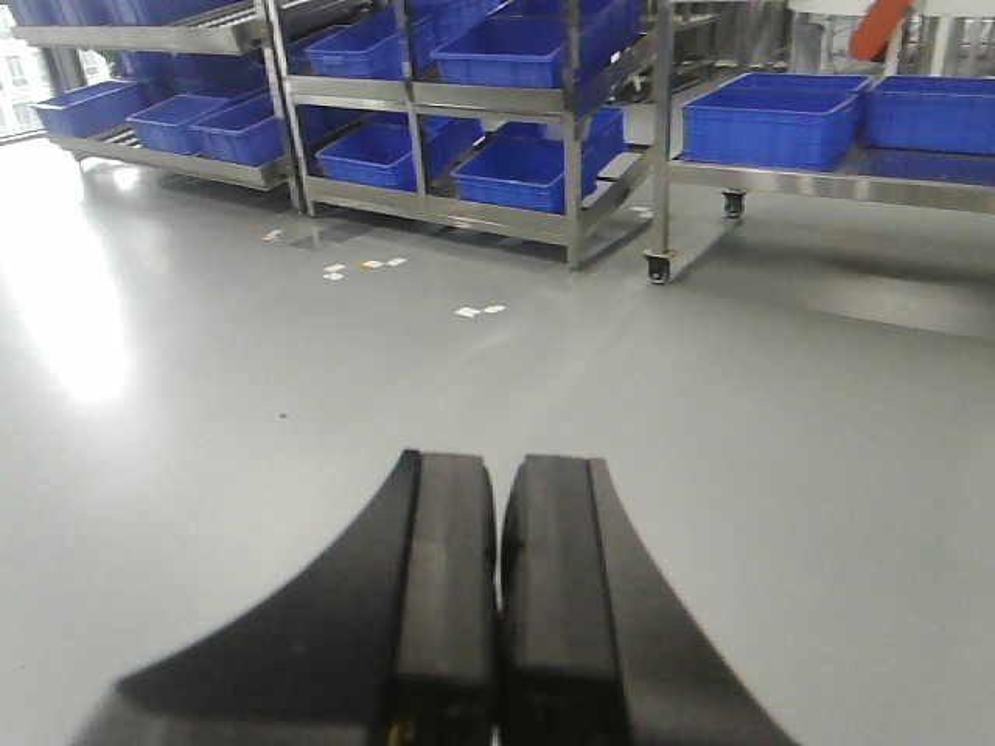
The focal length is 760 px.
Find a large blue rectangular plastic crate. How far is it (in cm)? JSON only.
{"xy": [785, 128], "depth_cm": 206.0}
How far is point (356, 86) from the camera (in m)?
2.680
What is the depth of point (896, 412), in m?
1.663
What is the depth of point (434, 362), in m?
1.991
